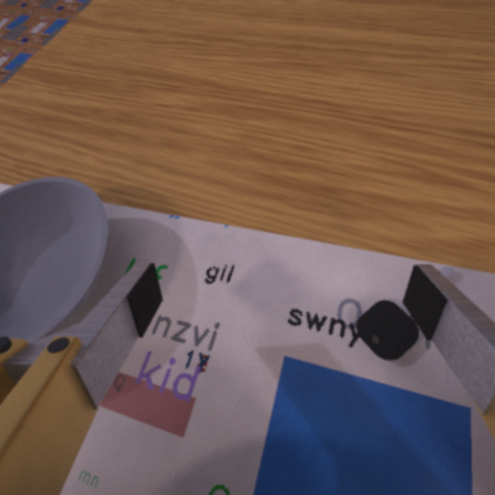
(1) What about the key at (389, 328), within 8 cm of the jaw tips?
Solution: yes
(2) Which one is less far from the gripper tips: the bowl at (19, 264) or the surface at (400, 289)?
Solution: the surface at (400, 289)
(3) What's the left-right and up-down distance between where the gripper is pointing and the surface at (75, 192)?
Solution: 11.7 cm to the left, then 1.9 cm up
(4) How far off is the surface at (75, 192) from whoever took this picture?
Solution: around 15.4 cm
